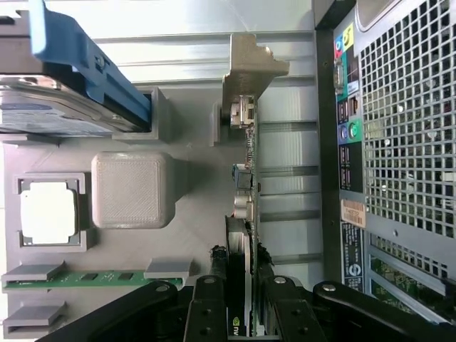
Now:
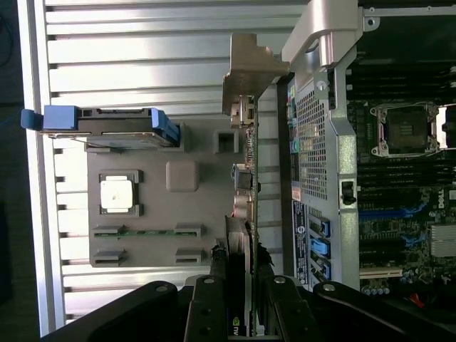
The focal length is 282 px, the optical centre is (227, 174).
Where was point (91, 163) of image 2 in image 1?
[8, 161]
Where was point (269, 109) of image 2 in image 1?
[302, 74]
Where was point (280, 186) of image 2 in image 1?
[320, 198]
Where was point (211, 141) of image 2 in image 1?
[208, 125]
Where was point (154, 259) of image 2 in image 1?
hidden
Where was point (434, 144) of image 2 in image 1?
out of view
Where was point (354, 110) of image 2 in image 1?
hidden
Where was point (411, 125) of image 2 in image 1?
out of view
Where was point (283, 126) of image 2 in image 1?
[328, 99]
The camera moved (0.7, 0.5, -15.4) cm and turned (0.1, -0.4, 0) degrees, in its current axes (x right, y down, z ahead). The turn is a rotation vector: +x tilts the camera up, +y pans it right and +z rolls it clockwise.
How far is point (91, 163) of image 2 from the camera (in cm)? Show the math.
Match in image 1: (8, 161)
Lens distortion: small
With the camera's turn undone = (8, 161) rotated by (-0.1, 0.4, 0) degrees = (11, 162)
Parallax in x = 11 - 91 = -80 px
Pixels from centre = 11 - 227 = -216 px
Depth = (focal length * move right - pixels from centre * move ahead) / parallax = (282 * 0.7 - (-216) * (-15.4)) / (-80) = (197.4 - 3326.4) / (-80) = -3129 / (-80) = 39.1 cm
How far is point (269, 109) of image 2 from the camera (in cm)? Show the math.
Match in image 1: (302, 74)
Lens distortion: small
With the camera's turn undone = (302, 74) rotated by (-0.1, 0.4, 0) degrees = (304, 74)
Parallax in x = 304 - 269 = 35 px
Pixels from centre = 304 - 227 = 77 px
Depth = (focal length * move right - pixels from centre * move ahead) / parallax = (282 * 0.7 - 77 * (-15.4)) / 35 = (197.4 - (-1185.8)) / 35 = 1383.2 / 35 = 39.5 cm
